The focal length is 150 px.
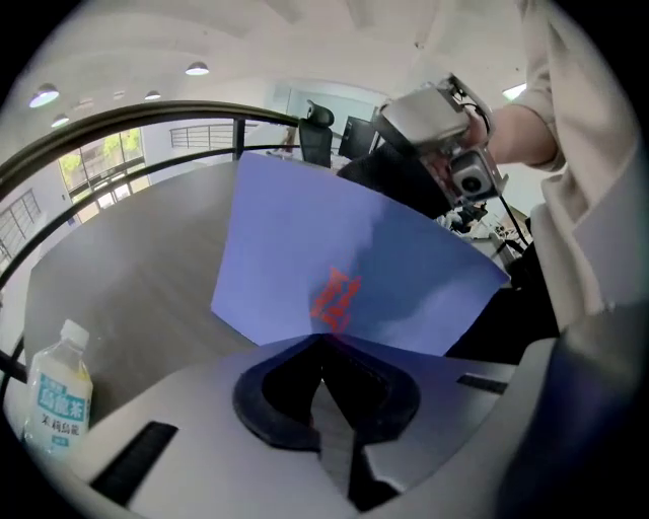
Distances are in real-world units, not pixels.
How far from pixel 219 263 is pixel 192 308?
6.9cm

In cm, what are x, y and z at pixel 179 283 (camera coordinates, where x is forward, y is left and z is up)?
(14.4, 17.0, -2.8)

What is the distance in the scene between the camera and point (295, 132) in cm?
278.7

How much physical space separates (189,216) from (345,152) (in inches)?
69.34

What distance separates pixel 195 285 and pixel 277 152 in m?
0.872

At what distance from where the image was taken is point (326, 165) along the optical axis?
3.621ft

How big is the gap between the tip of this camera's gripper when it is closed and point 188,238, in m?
0.249

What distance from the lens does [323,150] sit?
1035 mm

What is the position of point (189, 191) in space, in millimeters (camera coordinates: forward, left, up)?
(303, 342, 179)

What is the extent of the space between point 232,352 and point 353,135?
1.921m

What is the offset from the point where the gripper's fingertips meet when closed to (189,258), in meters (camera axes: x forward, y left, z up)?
(0.061, 0.188, 0.055)

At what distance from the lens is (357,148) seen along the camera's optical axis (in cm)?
142.6

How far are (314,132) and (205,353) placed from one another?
1266mm

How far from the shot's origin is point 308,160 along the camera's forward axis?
929mm

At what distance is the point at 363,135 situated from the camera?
1.315 meters

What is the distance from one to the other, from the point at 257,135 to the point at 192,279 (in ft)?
10.295

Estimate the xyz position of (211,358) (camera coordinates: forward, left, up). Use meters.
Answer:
(0.104, 0.098, -0.088)

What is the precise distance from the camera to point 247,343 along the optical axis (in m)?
0.125

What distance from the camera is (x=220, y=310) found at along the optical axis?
0.435ft

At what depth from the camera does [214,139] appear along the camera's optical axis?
11.143 ft
